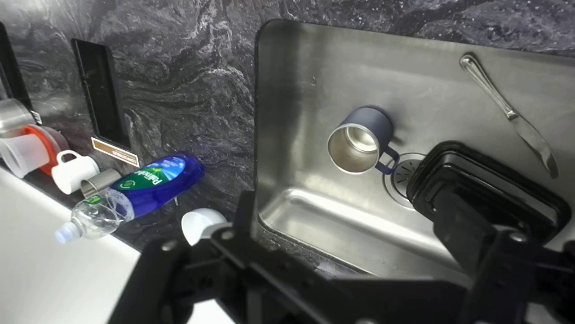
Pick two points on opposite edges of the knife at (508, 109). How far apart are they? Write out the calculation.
True span ≈ 22.0 cm
Endpoints: (463, 55), (558, 169)
Span in pixels = √((558 − 463)² + (169 − 55)²) = 148 px
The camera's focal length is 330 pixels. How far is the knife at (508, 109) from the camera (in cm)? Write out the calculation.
Distance from the camera = focal length × true span ÷ span in pixels = 330 × 22.0 ÷ 148 = 49.1 cm
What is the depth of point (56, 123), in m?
0.970
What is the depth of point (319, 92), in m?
0.641
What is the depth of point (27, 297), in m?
0.847
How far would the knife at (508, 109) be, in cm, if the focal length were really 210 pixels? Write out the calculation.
Distance from the camera = focal length × true span ÷ span in pixels = 210 × 22.0 ÷ 148 = 31.2 cm
